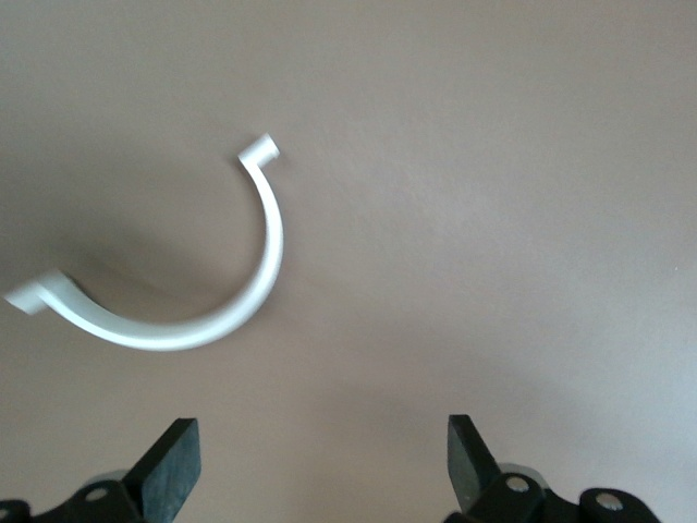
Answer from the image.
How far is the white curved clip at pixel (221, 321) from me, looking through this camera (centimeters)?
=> 30.3 cm or so.
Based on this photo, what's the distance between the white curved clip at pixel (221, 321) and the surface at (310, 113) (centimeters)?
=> Just about 16.1 cm.
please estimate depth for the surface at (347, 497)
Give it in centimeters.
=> 38.3 cm.
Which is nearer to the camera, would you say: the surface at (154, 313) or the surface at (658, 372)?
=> The surface at (154, 313) is nearer the lens.
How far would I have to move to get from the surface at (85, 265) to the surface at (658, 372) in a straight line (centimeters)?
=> It comes to 53.5 cm.
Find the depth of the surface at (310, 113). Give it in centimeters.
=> 29.6 cm from the camera.
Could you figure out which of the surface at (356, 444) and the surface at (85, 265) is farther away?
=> The more distant is the surface at (356, 444).
